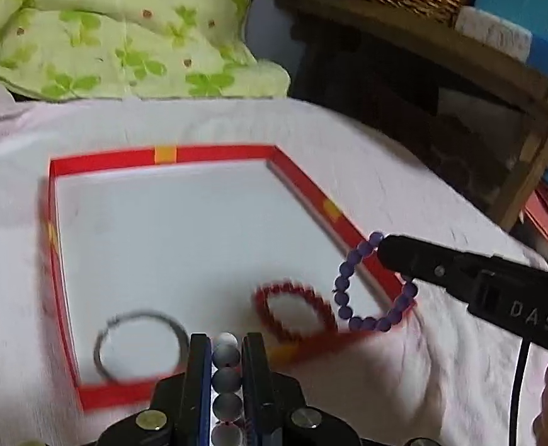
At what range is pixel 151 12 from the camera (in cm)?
70.8

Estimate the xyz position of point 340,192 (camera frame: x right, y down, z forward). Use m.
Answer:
(0.086, -0.040, 0.495)

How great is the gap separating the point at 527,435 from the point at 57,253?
43.7cm

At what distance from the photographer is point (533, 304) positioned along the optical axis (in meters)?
0.114

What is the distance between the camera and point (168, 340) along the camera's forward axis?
246 millimetres

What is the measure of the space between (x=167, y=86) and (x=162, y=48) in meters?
0.146

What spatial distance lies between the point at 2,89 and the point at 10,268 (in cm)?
40.8

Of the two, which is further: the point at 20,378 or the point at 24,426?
the point at 20,378

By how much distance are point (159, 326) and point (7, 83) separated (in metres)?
0.544

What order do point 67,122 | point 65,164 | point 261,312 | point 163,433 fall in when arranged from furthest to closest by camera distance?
point 67,122
point 65,164
point 261,312
point 163,433

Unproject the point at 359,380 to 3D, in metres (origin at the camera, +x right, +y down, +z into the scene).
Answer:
(0.066, 0.114, 0.266)

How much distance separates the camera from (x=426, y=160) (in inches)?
38.27

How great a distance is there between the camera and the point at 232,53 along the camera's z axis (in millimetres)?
871

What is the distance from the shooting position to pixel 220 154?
0.448m

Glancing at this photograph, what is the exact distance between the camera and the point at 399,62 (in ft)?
3.345

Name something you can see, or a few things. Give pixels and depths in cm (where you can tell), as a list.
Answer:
- shallow red-rimmed box lid (108,161): 37.9 cm
- red beaded bracelet (293,311)
- white beaded bracelet (225,418)
- thin silver bangle (139,346)

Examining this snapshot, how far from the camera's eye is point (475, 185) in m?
0.870

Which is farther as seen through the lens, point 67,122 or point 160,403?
point 67,122
